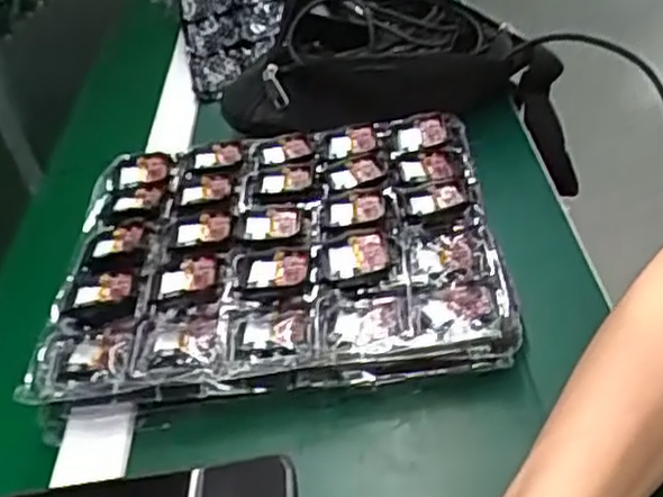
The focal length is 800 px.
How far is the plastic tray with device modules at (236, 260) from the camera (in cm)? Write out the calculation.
Opposite edges: (12, 398), (520, 313)
True size ~ 35.8 cm
Apparent size = sqrt((520 - 12)**2 + (398 - 313)**2) = 515 px
Distance from the camera = focal length * true size / apparent size = 800 * 35.8 / 515 = 55.6 cm
